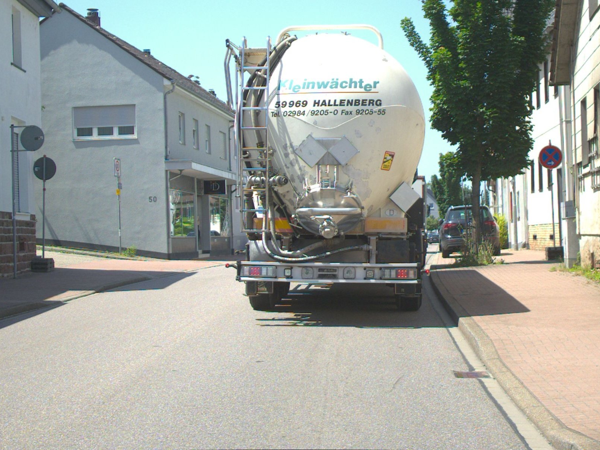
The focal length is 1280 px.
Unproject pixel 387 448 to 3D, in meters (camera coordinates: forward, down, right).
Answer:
(8.23, 1.42, 0.56)

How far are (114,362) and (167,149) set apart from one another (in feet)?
117

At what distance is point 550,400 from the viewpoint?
32.9ft

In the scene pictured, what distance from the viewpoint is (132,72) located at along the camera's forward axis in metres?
48.2

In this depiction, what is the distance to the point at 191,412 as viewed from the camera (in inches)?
380

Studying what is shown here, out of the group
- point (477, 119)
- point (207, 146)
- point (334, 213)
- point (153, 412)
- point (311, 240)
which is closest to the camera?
point (153, 412)

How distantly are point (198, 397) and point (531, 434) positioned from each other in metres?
2.87

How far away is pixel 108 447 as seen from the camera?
26.9 feet

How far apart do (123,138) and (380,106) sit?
1309 inches

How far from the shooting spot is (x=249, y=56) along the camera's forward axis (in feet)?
54.4

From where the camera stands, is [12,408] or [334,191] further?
[334,191]

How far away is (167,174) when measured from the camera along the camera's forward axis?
158ft

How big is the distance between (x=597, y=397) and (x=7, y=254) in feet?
69.9

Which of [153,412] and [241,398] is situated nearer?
[153,412]

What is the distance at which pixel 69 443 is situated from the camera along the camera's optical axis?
8.31 m

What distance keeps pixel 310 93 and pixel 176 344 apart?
12.3ft

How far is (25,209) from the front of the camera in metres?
30.9

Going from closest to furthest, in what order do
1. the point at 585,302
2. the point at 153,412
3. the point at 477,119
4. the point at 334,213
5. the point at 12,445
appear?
the point at 12,445
the point at 153,412
the point at 334,213
the point at 585,302
the point at 477,119

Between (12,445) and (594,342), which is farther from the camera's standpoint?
(594,342)

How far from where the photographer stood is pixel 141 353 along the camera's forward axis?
529 inches

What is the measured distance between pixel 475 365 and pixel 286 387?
245 centimetres

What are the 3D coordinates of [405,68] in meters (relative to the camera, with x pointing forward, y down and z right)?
(16.22, -1.96, 1.34)

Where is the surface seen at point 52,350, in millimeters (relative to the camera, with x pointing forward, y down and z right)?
(14477, 1400, -2794)
